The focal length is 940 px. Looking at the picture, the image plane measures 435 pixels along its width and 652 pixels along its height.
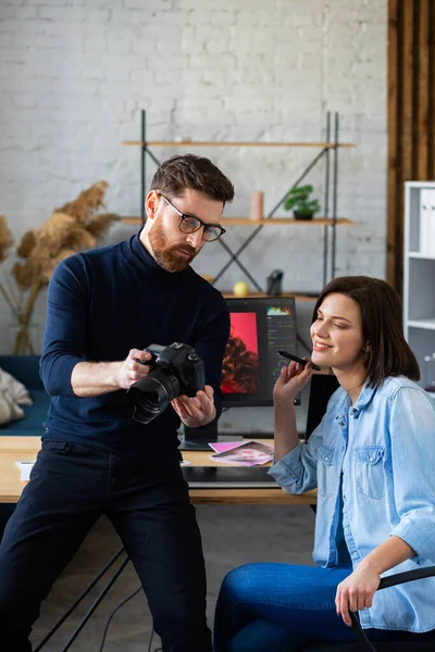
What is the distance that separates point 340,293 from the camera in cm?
215

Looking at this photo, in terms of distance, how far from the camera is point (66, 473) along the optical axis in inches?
85.8

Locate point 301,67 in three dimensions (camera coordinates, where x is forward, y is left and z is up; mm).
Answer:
(5680, -509, 1560)

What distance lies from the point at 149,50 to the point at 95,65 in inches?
13.3

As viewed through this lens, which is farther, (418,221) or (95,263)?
(418,221)

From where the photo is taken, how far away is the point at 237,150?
18.7 ft

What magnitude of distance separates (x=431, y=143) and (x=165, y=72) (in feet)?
5.50

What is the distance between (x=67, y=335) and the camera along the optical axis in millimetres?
2238

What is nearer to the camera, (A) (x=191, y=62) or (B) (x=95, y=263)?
(B) (x=95, y=263)

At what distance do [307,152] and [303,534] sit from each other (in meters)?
2.49

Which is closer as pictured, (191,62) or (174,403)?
(174,403)

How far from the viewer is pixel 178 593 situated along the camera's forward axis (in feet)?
6.65

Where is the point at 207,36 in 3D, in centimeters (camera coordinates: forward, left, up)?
(562, 6, 173)

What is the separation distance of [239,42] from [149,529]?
4119 millimetres

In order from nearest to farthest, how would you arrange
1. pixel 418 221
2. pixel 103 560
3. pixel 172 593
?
pixel 172 593
pixel 103 560
pixel 418 221

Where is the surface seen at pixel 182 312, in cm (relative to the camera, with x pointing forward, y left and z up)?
(238, 9, 3)

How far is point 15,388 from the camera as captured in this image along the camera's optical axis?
4871 mm

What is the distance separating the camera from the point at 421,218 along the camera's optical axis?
16.5 feet

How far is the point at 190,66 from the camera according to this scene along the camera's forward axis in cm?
563

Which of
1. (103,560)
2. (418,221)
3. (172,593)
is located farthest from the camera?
(418,221)

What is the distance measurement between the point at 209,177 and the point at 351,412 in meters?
0.66

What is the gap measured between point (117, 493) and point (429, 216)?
3262 millimetres

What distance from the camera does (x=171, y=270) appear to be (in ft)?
7.72
